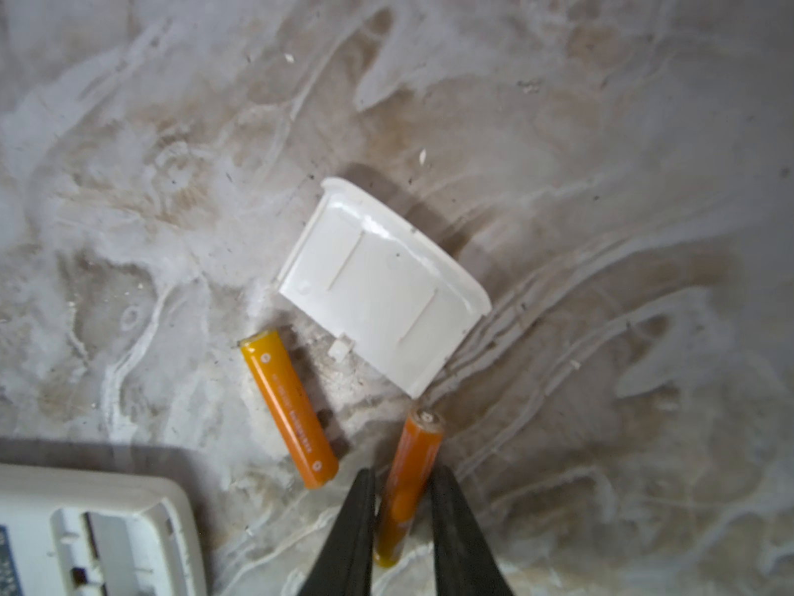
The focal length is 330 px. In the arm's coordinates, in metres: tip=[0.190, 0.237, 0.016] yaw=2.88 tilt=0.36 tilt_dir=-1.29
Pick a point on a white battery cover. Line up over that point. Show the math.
White battery cover: pixel (382, 289)
Where the gripper would land: (399, 486)
Offset right in the picture ≈ -0.005 m
Offset up in the picture ≈ 0.053 m
Picture right, in the arm's axes = (cos(yaw), sin(yaw)) = (cos(2.88), sin(2.88)) = (-0.966, 0.259)
Picture up, in the arm's axes = (-sin(yaw), cos(yaw)) = (-0.259, -0.966)
Move = offset right × picture right + offset up × picture up = -0.005 × (-0.966, 0.259) + 0.053 × (-0.259, -0.966) = (-0.009, -0.052) m
New position = tip + move = (0.190, 0.237) + (-0.009, -0.052) = (0.181, 0.185) m
Length of the move = √((-0.009)² + (-0.052)²) = 0.053 m
Lined up before the move (within 0.02 m)? 0.053 ≥ 0.02, so no
